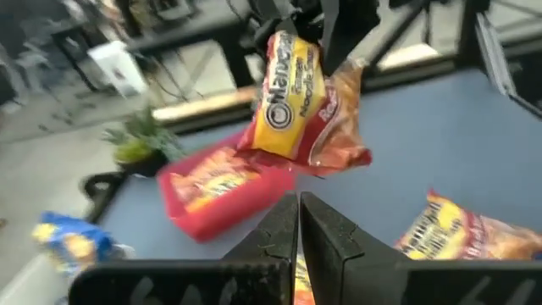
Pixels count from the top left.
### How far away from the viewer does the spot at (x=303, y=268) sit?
Around 27.2 centimeters.

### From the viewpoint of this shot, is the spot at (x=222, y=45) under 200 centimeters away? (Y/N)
Y.

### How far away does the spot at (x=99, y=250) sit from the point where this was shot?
26.4 centimeters, roughly.

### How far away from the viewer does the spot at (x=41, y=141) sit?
The spot at (x=41, y=141) sits about 315.1 centimeters away.

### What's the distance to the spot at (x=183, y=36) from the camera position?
91.3 centimeters.

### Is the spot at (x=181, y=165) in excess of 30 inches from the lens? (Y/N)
N.

